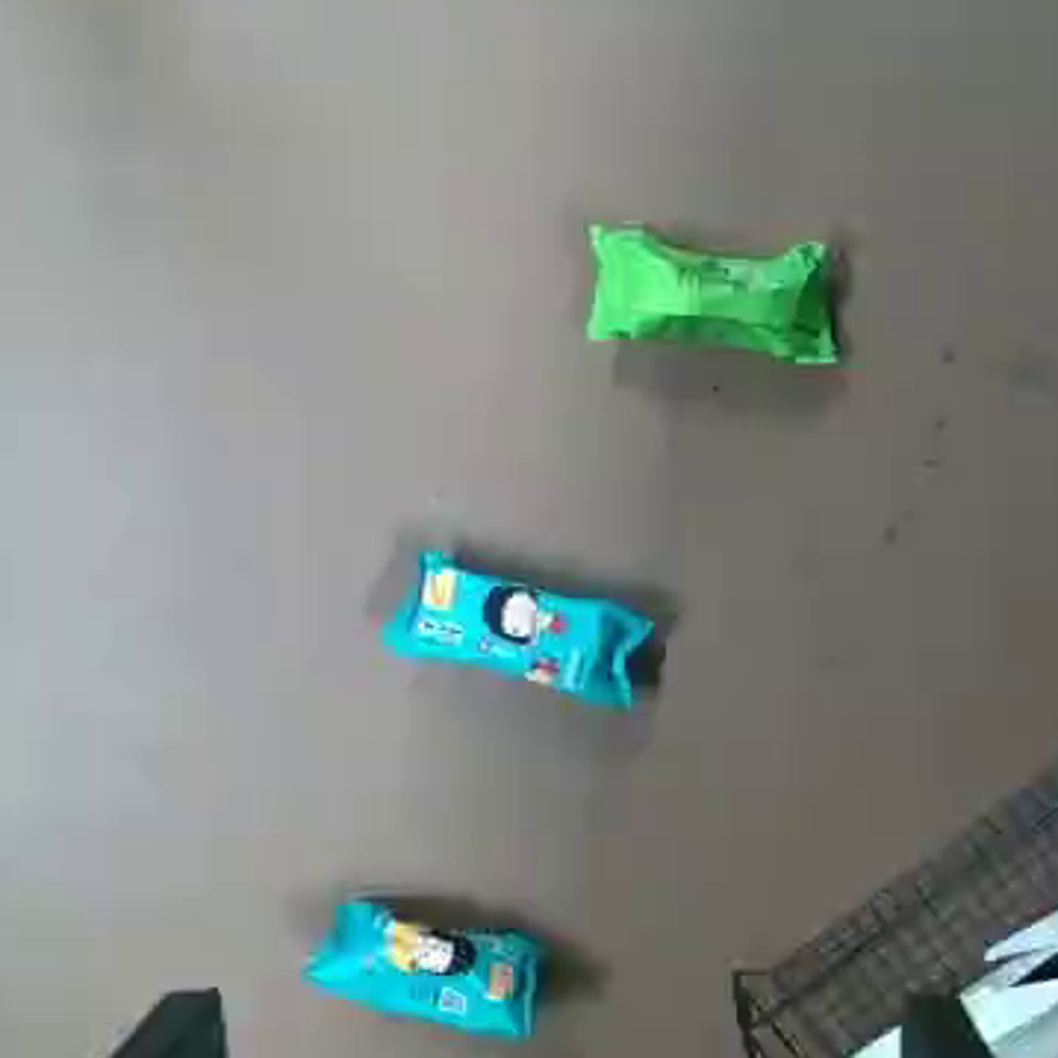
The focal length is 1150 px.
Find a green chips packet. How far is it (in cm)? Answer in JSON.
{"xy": [661, 290], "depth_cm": 54.8}
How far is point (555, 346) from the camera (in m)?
0.598
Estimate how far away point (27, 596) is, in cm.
62.2
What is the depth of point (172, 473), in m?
0.613
